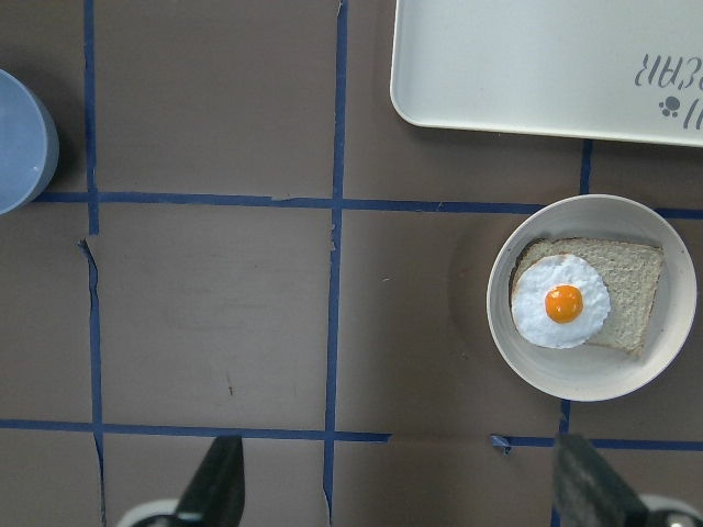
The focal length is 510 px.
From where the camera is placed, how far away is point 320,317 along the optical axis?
514 millimetres

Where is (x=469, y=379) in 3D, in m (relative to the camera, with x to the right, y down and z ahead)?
(0.116, 0.119, 0.519)

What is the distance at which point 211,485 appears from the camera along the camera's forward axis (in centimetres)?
11.8

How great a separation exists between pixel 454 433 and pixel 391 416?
6.7cm

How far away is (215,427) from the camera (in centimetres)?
52.8

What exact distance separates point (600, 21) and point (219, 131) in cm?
37.8

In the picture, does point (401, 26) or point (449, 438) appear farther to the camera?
point (449, 438)

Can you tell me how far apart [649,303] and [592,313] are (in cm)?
5.9

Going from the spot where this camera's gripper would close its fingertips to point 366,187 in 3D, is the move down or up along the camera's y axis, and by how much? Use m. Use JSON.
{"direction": "up", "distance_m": 0.133}

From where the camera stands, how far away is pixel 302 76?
0.488m

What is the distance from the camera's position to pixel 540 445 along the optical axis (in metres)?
0.526

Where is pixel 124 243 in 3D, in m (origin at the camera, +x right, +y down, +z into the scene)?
(-0.231, -0.019, 0.507)

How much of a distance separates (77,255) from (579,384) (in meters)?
0.518

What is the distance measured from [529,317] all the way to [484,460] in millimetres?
163

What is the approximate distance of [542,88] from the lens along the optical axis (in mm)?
486

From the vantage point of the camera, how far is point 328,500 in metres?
0.536

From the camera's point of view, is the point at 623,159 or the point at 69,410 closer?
the point at 623,159

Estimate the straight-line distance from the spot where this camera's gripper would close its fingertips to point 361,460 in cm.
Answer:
39.8

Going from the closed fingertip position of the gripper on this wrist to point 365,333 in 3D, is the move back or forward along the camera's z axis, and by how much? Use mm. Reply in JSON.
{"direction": "forward", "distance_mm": 355}

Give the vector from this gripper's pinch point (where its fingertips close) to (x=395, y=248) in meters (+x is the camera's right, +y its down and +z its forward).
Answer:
(0.028, -0.072, 0.345)

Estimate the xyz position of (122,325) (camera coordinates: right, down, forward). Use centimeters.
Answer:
(-23.8, 6.4, 51.7)

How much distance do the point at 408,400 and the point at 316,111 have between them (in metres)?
0.304

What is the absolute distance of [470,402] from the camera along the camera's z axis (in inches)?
20.55

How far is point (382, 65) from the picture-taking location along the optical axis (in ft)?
1.595
